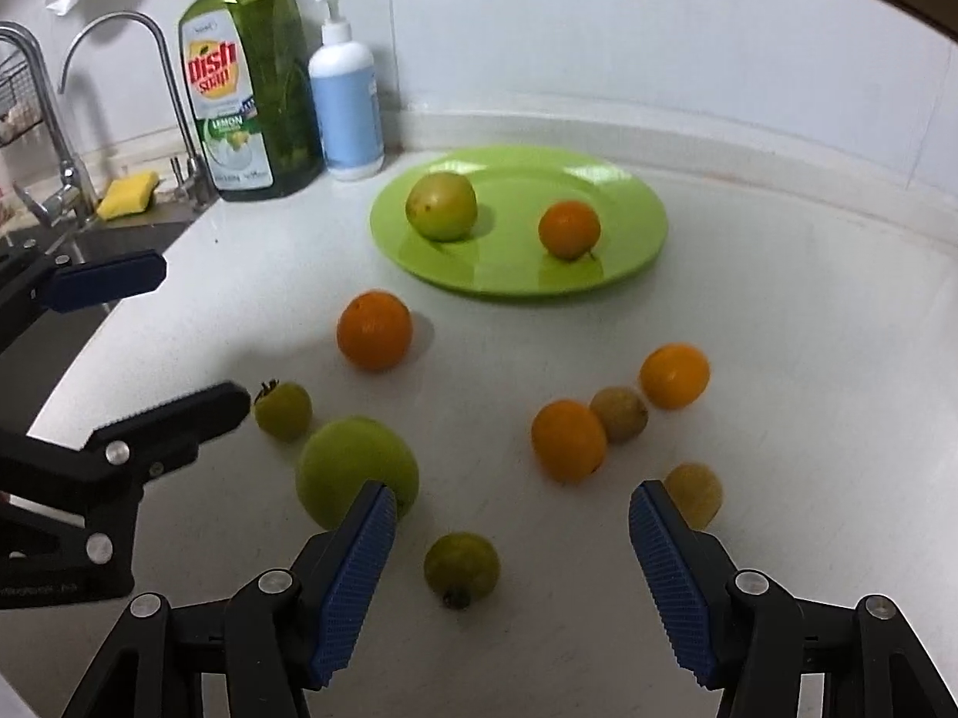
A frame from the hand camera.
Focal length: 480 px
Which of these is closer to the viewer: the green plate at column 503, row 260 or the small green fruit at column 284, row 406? That's the small green fruit.
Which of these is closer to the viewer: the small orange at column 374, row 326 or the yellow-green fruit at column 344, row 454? That's the yellow-green fruit.
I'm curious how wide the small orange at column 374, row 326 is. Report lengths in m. Roughly 0.041 meters.
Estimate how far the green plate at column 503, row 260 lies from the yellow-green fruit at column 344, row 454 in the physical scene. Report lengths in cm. ~18.9 centimeters
